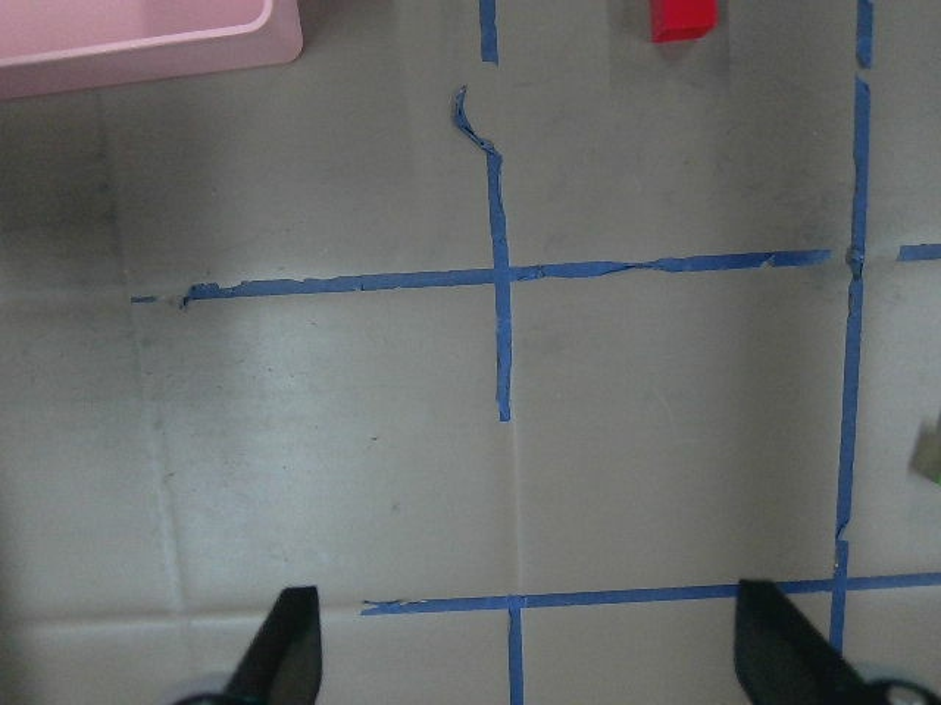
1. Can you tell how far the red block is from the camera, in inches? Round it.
16in
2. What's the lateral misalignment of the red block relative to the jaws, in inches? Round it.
right 4in
